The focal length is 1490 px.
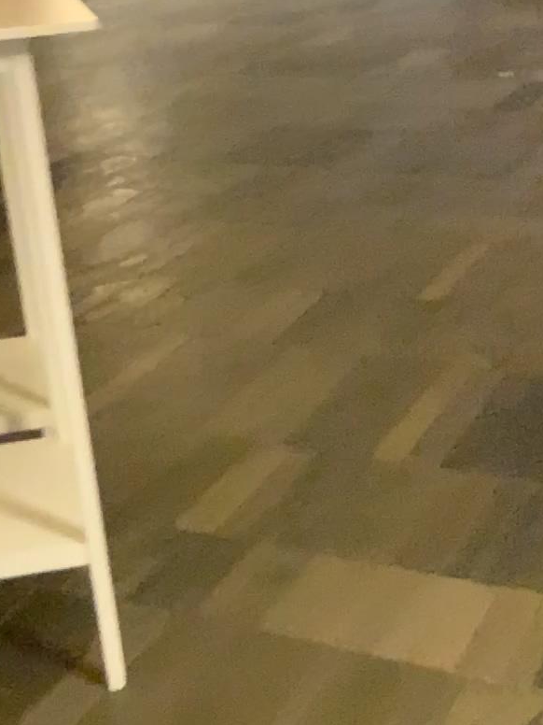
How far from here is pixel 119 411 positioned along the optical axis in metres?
3.76

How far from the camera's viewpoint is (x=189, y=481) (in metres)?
3.39

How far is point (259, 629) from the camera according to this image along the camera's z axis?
111 inches

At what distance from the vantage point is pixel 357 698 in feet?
8.49

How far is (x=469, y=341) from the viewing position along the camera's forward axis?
4082mm

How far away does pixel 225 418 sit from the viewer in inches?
145
